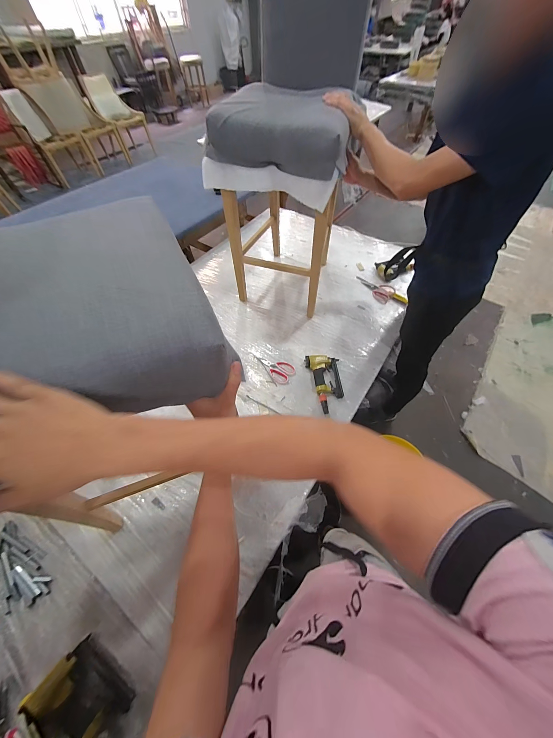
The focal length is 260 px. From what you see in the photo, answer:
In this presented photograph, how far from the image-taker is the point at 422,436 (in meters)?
1.522

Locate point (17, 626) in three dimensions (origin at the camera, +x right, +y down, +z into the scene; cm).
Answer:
(-64.1, 63.7, 64.0)

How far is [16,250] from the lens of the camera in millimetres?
373

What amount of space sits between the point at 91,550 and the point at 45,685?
247mm

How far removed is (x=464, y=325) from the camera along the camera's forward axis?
1.887 m

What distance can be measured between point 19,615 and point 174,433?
881 mm

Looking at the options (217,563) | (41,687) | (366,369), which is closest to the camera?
(217,563)

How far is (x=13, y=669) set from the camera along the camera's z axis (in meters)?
0.601

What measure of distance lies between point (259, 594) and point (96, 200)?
211.6 cm

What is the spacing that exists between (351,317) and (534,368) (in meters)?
1.522

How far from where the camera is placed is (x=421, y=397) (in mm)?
1632

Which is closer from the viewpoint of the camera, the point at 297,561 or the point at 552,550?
the point at 552,550

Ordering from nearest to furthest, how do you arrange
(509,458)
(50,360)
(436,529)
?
(436,529), (50,360), (509,458)

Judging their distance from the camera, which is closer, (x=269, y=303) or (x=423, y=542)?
(x=423, y=542)

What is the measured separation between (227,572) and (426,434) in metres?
1.525

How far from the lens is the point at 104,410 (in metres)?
0.264

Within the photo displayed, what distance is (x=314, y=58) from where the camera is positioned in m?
0.818

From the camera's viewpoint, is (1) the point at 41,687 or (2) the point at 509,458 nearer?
(1) the point at 41,687

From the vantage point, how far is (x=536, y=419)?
1.573m

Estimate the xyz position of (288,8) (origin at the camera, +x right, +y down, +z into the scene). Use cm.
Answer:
(3.3, -104.1, 74.7)

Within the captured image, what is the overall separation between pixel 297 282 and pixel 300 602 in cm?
128.3

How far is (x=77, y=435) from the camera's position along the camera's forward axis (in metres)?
0.229

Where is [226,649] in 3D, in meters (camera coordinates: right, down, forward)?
(-0.060, 0.335, 0.309)
